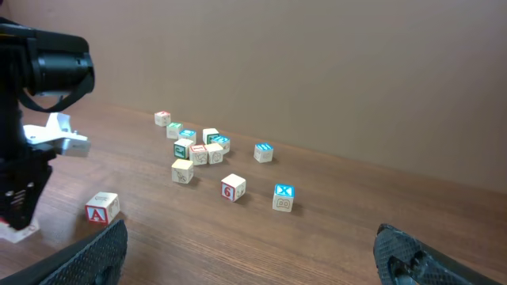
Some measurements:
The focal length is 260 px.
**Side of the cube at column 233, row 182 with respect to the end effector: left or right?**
left

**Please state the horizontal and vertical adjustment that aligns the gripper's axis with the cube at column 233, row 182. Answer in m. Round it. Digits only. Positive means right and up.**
-0.03, -0.16

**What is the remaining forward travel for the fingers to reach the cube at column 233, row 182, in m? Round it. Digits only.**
0.28

